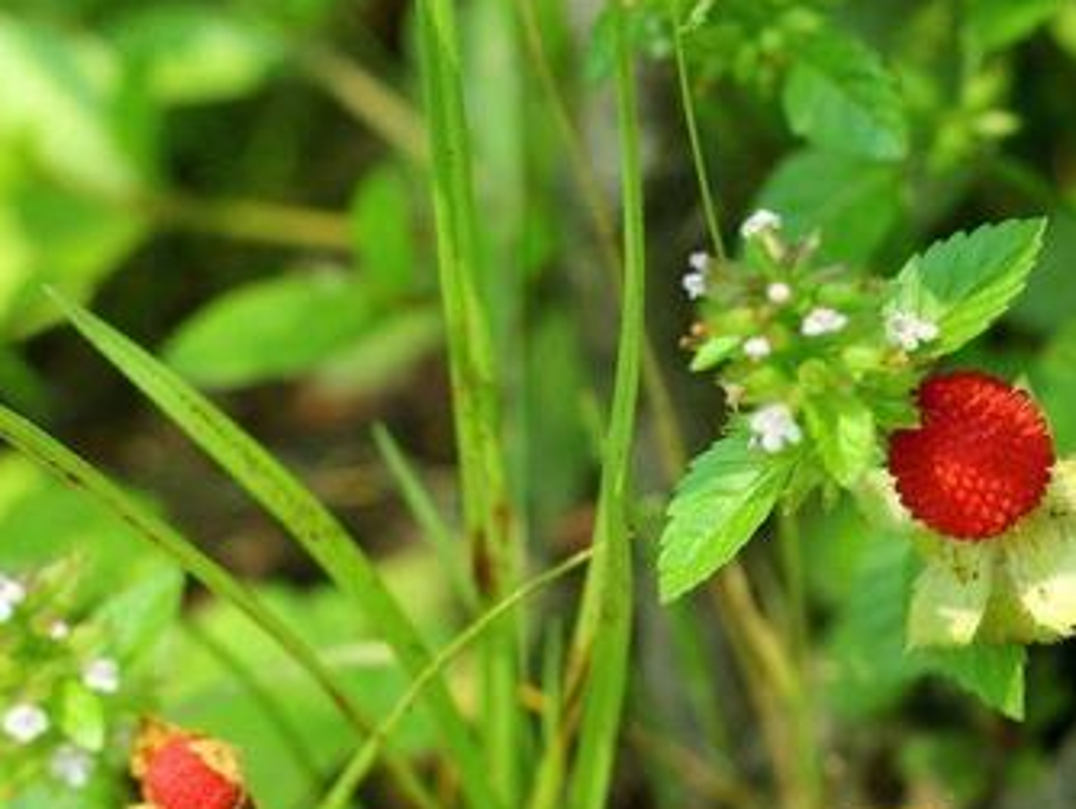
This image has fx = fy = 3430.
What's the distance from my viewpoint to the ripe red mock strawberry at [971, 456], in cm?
Somewhere near 23.2 centimetres.
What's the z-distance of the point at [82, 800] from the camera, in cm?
I'd estimate 26.2 centimetres.
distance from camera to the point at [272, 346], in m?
Around 0.341 metres.
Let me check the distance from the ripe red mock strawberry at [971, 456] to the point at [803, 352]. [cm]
About 1.3 centimetres.
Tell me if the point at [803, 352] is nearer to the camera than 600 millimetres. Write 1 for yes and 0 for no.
1
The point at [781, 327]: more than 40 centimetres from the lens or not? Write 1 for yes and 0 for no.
0
